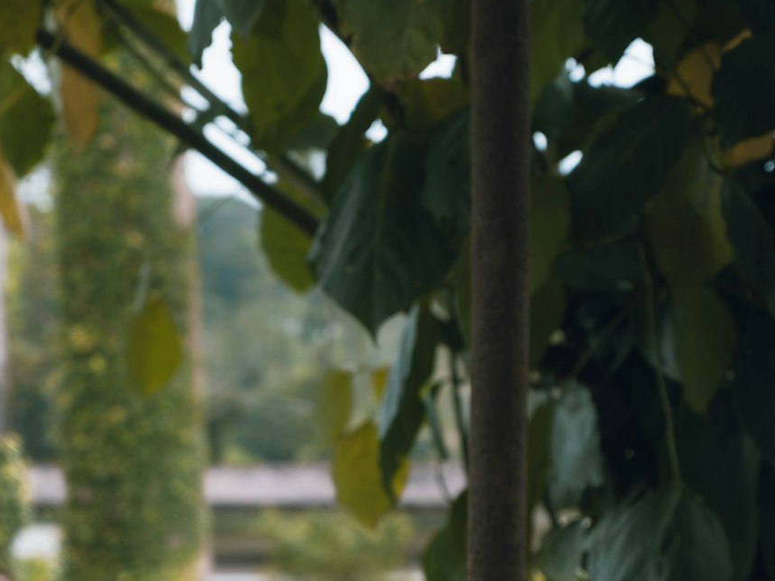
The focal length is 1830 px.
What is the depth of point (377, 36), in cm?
82.9
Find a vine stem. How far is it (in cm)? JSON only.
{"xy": [660, 381], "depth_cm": 96.3}
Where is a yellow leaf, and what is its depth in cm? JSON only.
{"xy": [85, 42], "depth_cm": 110.1}
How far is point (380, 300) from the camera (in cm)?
91.4
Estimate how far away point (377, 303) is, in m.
0.912
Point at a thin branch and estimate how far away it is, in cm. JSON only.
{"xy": [201, 90], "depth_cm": 106.6}
